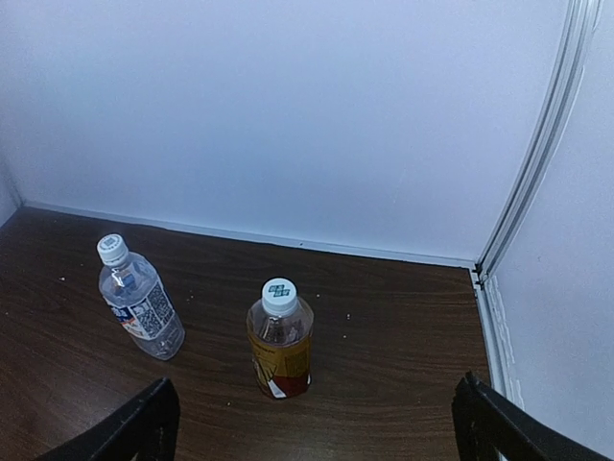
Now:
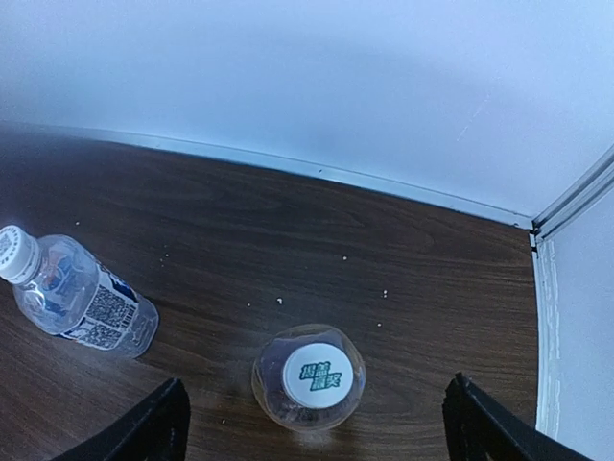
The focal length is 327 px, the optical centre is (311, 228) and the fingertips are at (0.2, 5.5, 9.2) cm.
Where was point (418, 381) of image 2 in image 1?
[378, 374]
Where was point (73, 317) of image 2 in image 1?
[139, 295]
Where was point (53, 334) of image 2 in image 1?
[122, 306]
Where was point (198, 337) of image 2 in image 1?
[212, 347]
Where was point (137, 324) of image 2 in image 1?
[172, 325]
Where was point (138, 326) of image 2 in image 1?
[172, 328]
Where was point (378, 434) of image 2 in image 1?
[348, 413]
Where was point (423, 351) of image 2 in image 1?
[381, 354]
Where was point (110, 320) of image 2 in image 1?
[158, 311]
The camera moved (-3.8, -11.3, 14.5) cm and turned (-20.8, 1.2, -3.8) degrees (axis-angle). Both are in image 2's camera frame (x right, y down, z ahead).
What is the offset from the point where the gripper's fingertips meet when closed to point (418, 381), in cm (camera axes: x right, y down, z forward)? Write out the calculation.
Match in image 1: (378, 374)
Lens distortion: large, but it mostly cancels out here
Without the rotation = (378, 374) rotated by (20.8, -1.2, 3.8) degrees = (360, 250)
Disparity in y = 250 - 381 = -131 px
Pixels from centre = 250 - 228 = 22 px
Depth = (focal length * move down - pixels from centre * move ahead) / disparity = (327 * (-11.3) - 22 * 14.5) / (-131) = (-3695.1 - 319) / (-131) = -4014.1 / (-131) = 30.6 cm
Right of the camera ≈ 11.3 cm
Down from the camera ≈ 16.1 cm
Offset = (right, down, depth) - fingertips = (11.3, 16.1, 30.6) - (0.2, 5.5, 9.2) = (11.1, 10.6, 21.4) cm
Between the fingers? no
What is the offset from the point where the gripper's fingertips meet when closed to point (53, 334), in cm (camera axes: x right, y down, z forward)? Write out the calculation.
Match in image 1: (122, 306)
Lens distortion: too large to triangulate
Depth by eye ≈ 16.2 cm
Right of the camera ≈ -17.3 cm
Down from the camera ≈ 7.1 cm
Offset = (right, down, depth) - fingertips = (-17.3, 7.1, 16.2) - (0.2, 5.5, 9.2) = (-17.5, 1.6, 7.0) cm
Between the fingers? no
